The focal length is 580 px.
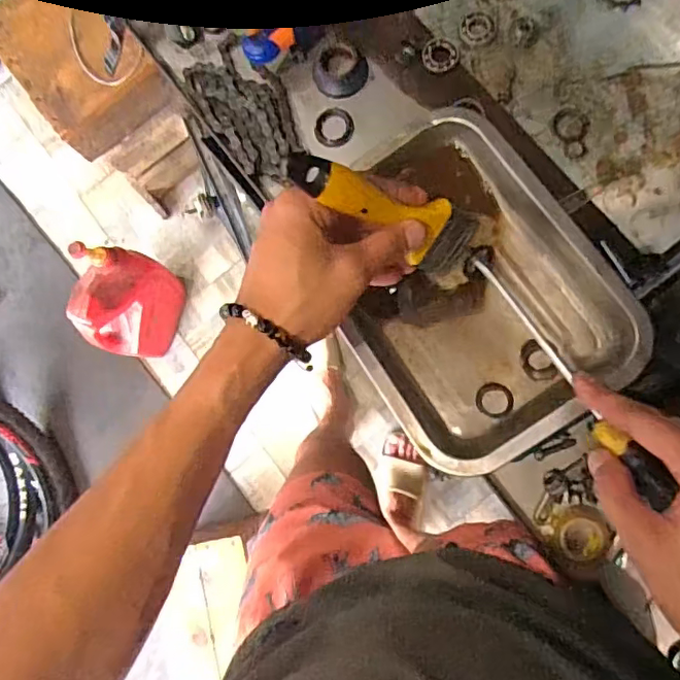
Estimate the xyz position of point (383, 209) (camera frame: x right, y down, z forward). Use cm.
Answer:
(2.8, -8.3, 36.9)

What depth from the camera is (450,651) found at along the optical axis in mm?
316

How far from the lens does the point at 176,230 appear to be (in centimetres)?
146.5

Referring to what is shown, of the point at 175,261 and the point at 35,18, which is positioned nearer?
the point at 35,18

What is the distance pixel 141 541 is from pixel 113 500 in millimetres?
26

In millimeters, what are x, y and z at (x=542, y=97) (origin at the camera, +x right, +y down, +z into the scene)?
(169, -203, 484)

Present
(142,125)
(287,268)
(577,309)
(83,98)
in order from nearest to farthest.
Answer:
(287,268)
(577,309)
(83,98)
(142,125)

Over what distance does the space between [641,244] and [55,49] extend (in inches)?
42.35

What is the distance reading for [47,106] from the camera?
1073 mm

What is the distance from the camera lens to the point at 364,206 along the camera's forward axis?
0.358 m

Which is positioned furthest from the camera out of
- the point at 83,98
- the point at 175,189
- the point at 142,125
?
the point at 175,189

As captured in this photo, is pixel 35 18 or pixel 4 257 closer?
pixel 35 18

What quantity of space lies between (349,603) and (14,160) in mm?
1548

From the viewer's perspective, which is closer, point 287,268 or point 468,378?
point 287,268

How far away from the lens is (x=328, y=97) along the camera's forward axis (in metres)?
0.512

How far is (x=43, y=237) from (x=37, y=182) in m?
0.146

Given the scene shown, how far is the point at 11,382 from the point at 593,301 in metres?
1.540

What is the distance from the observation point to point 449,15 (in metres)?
0.495

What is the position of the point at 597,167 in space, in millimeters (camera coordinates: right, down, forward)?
(212, -143, 479)

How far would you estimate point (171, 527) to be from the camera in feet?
1.041

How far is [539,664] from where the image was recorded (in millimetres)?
307

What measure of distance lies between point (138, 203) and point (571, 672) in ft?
4.636

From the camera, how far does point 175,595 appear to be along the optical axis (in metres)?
1.194
